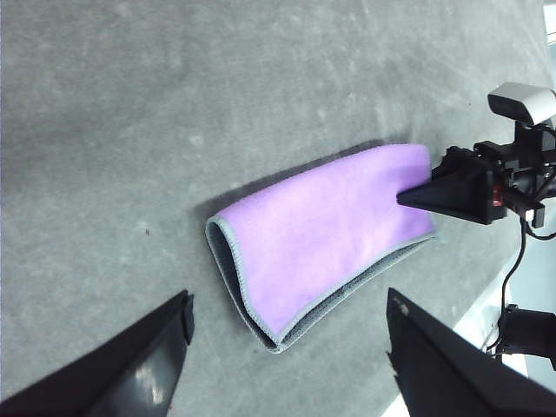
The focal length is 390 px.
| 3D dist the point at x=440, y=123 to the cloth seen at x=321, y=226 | 257mm. |
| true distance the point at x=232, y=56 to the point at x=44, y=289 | 197mm. |
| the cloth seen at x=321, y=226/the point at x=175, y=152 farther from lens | The cloth seen at x=321, y=226. |
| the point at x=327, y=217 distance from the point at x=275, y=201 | 61mm. |
